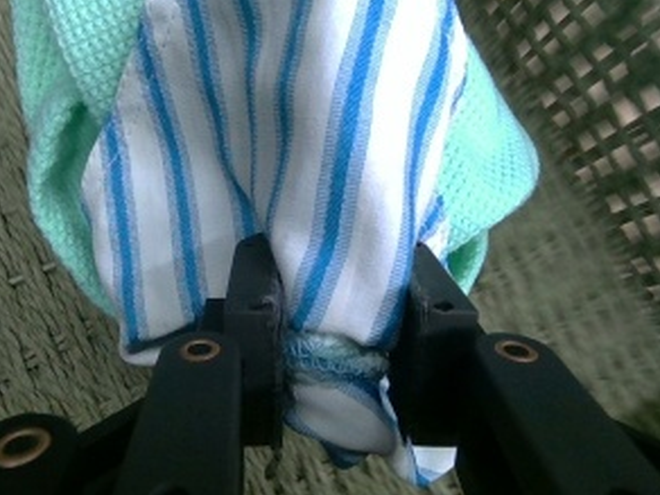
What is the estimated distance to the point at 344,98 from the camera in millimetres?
75

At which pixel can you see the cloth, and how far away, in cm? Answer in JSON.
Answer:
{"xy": [292, 141], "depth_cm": 7.9}

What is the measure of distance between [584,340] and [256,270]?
16.6 centimetres

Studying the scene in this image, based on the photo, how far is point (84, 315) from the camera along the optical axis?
0.160m

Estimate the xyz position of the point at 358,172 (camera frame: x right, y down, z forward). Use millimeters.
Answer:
(4, -12, 77)

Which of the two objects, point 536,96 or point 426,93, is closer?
point 426,93

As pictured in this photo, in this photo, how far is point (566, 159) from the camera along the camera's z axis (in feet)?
0.695

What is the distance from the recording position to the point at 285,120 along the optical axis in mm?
79

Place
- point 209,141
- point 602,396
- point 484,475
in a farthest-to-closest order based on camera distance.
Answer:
point 602,396 → point 209,141 → point 484,475

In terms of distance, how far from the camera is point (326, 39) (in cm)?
7.4

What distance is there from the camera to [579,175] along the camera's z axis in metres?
0.210

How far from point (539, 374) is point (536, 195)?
0.157 meters

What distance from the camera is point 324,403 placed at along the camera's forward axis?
3.38 inches

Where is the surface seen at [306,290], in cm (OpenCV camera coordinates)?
(-0.4, 0.7, 8.2)

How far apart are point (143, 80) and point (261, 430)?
0.066m

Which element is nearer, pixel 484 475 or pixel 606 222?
pixel 484 475

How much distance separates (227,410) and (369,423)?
0.035m

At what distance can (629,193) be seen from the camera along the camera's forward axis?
0.638 ft
